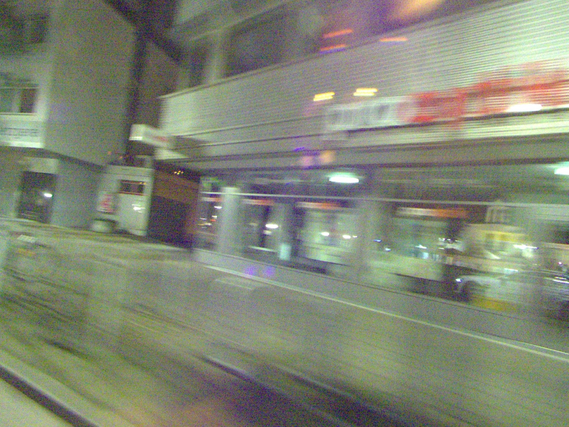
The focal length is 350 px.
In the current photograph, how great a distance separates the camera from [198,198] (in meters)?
21.1

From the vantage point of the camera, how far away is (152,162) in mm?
18959

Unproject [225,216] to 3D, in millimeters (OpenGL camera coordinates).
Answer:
(-1780, -83, -10620)

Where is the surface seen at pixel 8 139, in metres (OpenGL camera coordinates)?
(-12.54, 3.24, -15.65)

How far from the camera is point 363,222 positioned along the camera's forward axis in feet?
25.6

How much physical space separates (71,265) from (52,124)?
1093 centimetres

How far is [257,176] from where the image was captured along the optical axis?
446 inches

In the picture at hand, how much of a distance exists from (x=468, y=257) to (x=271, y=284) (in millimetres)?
6820

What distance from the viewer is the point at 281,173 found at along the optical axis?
33.4 feet

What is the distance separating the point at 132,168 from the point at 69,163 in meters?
2.78

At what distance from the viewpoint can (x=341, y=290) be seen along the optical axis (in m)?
7.90

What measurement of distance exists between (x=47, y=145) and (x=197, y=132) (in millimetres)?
9952

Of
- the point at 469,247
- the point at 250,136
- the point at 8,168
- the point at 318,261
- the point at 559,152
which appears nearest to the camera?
the point at 469,247

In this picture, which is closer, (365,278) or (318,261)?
(365,278)

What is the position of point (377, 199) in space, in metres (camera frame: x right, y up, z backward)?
(2.00, 0.28, -7.61)

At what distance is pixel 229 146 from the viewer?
28.3 ft

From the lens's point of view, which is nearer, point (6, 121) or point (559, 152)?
point (559, 152)

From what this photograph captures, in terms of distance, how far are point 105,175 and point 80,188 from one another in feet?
4.62

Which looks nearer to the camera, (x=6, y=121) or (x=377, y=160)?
(x=377, y=160)

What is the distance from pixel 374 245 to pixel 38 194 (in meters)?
15.8

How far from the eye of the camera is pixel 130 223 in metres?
17.5

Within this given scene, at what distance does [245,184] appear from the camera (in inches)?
424

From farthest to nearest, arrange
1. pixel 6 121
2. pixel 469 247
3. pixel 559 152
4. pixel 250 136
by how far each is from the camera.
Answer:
pixel 6 121, pixel 250 136, pixel 559 152, pixel 469 247
